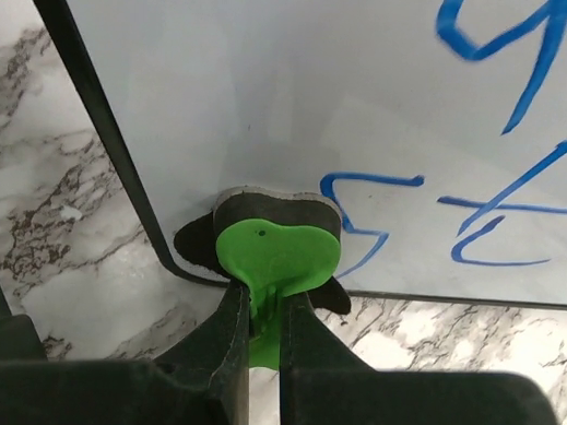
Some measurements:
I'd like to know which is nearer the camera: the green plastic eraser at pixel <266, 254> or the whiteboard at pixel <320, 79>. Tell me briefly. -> The whiteboard, by the look of it.
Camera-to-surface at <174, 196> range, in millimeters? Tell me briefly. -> I'd say 123 millimeters.
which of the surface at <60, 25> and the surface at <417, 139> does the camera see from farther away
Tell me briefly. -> The farther one is the surface at <417, 139>.
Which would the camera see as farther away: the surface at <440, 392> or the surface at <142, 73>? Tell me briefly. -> The more distant is the surface at <142, 73>.
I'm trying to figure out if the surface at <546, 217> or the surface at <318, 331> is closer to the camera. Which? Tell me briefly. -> The surface at <318, 331> is closer to the camera.
